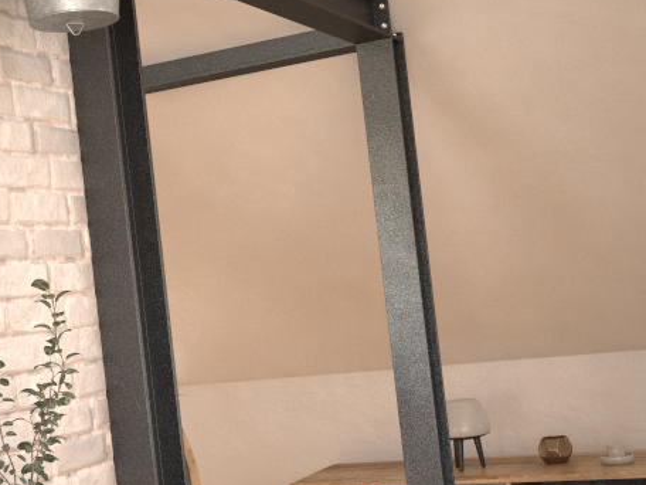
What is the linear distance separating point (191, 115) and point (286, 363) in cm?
176

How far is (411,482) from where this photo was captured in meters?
4.38

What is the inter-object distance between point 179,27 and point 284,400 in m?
2.42

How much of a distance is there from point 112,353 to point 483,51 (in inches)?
92.3

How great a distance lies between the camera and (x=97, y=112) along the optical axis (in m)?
2.63

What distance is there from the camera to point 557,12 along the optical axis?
434cm

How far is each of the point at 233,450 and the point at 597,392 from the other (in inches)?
74.8

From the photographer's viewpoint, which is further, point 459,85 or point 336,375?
point 336,375

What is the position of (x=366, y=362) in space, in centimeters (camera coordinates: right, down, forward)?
(21, 59, 620)

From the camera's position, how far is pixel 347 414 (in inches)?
248

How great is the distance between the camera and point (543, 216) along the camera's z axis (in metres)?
5.16

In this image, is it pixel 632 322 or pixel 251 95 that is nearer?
pixel 251 95

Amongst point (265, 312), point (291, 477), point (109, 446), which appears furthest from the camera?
point (291, 477)

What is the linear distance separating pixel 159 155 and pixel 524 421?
2.16 meters

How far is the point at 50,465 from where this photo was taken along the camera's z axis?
2406mm

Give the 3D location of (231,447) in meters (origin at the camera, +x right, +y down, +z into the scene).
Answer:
(-0.48, 1.07, 6.54)

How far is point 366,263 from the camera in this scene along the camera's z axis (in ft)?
18.3

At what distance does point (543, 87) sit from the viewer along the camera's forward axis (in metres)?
4.62

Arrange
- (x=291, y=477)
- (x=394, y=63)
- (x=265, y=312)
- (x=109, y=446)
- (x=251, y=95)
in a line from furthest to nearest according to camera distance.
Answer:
(x=291, y=477)
(x=265, y=312)
(x=251, y=95)
(x=394, y=63)
(x=109, y=446)

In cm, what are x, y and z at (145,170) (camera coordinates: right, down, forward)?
(-39, -16, 273)

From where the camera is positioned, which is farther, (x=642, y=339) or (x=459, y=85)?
(x=642, y=339)

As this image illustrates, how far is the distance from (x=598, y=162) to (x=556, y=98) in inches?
14.7

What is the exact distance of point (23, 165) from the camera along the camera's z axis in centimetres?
244
